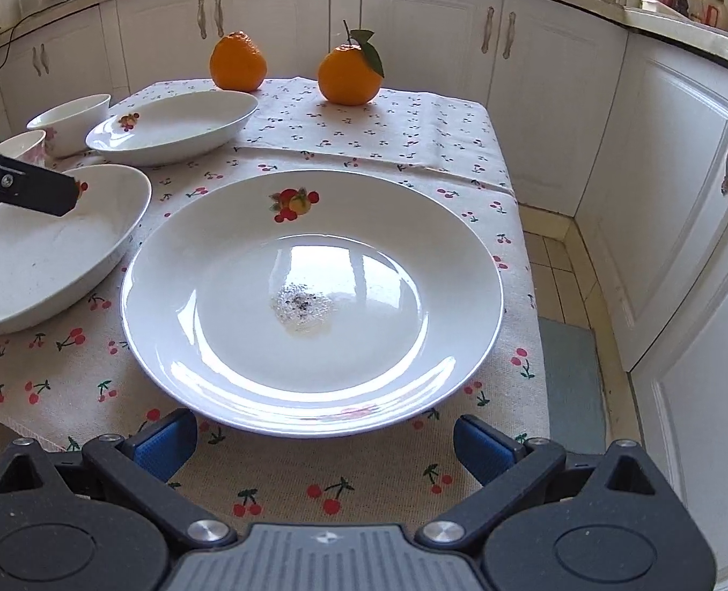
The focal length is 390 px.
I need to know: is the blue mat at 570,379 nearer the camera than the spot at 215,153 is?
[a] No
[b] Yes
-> [a]
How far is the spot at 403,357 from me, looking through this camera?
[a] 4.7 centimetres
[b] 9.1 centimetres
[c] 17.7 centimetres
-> [c]
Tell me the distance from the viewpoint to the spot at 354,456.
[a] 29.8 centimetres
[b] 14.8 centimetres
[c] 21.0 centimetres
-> [b]
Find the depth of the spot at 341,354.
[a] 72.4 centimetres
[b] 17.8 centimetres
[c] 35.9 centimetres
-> [b]
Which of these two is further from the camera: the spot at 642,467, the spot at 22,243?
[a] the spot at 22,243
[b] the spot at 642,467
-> [a]
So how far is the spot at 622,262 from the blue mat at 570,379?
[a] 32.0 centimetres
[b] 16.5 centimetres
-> [a]
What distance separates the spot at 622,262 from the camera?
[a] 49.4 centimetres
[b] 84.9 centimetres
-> [b]
